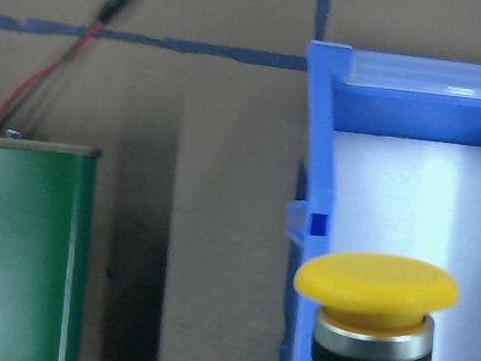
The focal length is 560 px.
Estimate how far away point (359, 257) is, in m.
0.157
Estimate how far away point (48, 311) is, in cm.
31.0
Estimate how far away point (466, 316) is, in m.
0.381
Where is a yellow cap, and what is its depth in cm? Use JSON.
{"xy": [368, 293], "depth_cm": 13.6}
